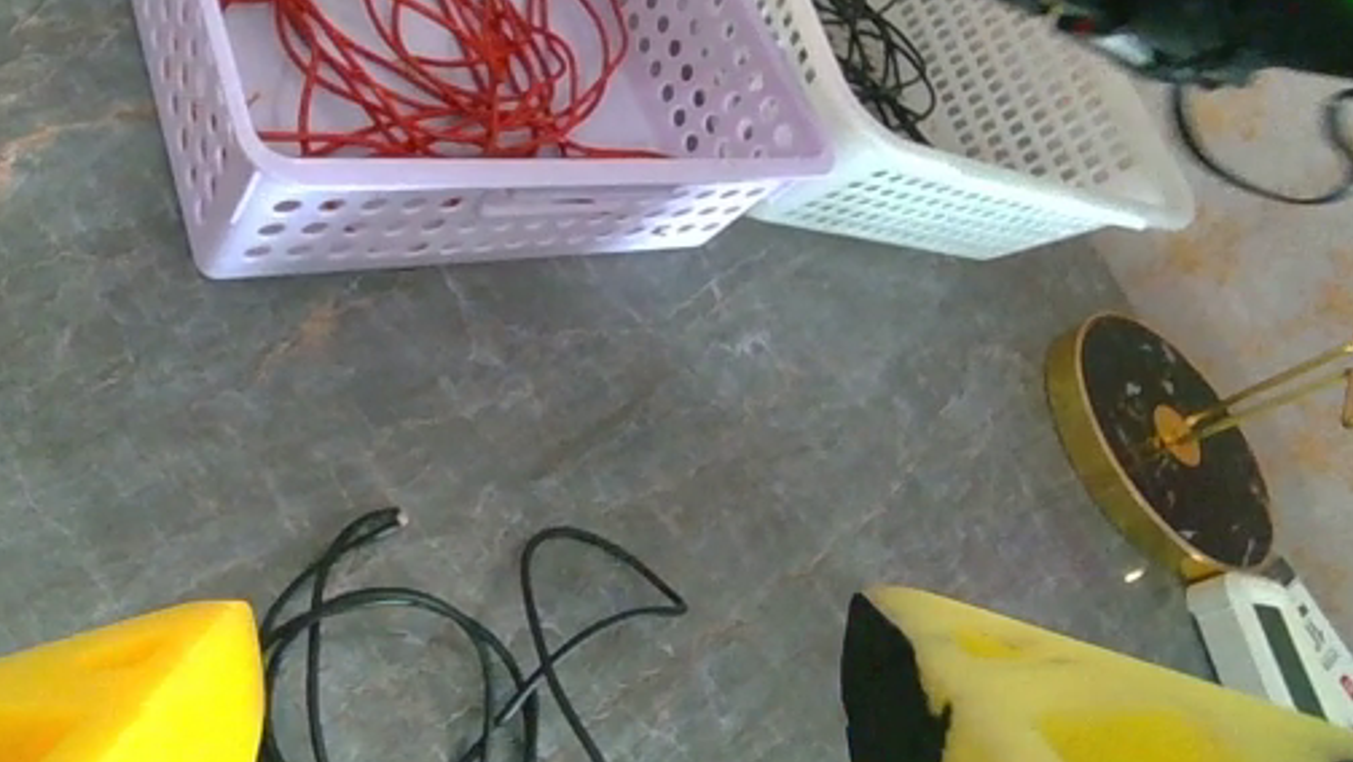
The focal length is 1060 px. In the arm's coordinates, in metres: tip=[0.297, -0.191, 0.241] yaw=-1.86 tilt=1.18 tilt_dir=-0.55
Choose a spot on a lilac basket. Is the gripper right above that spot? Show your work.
Lilac basket: pixel (704, 92)
Going straight down, the gripper lands: below the image
Offset right in the image ≈ 0.185 m
Offset up in the image ≈ 0.324 m
Image right, in the arm's axes = (cos(yaw), sin(yaw)) = (cos(-1.86), sin(-1.86)) = (-0.285, -0.958)
Image up, in the arm's axes = (-sin(yaw), cos(yaw)) = (0.958, -0.285)
Move = offset right × image right + offset up × image up = 0.185 × (-0.285, -0.958) + 0.324 × (0.958, -0.285) = (0.258, -0.270) m
New position = tip + move = (0.297, -0.191) + (0.258, -0.270) = (0.555, -0.461) m
Distance to move = √(0.258² + (-0.270)²) = 0.373 m
Lined up (within 0.02 m)? 0.373 ≥ 0.02, so no
